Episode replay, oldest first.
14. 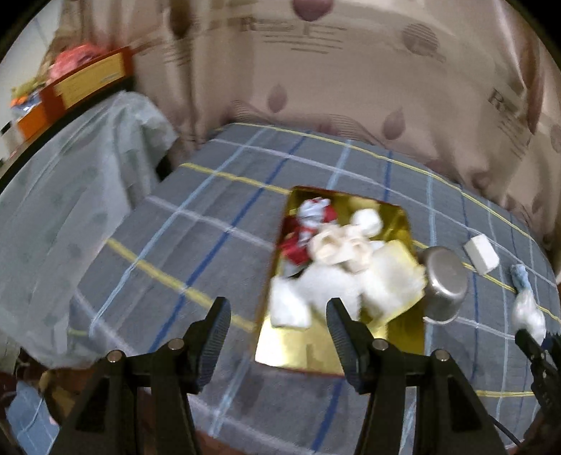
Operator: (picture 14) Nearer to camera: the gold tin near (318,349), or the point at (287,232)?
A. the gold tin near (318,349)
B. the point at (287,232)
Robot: A
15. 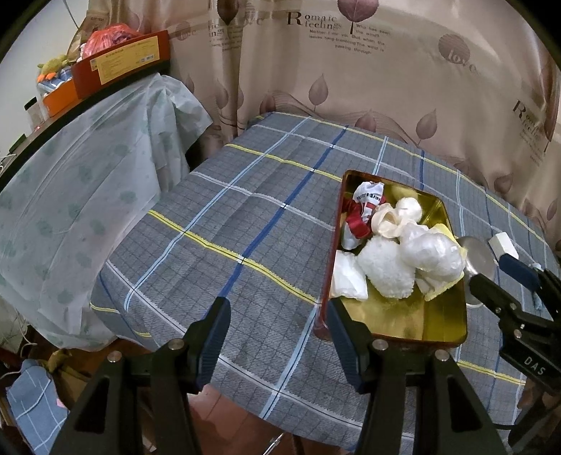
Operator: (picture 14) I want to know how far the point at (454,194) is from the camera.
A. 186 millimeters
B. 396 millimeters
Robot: B
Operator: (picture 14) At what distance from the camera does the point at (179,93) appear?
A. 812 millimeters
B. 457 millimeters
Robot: B
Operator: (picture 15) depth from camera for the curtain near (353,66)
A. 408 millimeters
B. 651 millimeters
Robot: A
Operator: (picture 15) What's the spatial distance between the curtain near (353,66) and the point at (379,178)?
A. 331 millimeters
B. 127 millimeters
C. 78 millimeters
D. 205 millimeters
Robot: A
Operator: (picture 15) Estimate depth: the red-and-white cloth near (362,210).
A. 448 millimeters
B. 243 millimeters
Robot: B
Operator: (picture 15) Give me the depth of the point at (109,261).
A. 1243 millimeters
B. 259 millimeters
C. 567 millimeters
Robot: B
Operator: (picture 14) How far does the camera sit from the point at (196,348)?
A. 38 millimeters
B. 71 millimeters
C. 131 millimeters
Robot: B
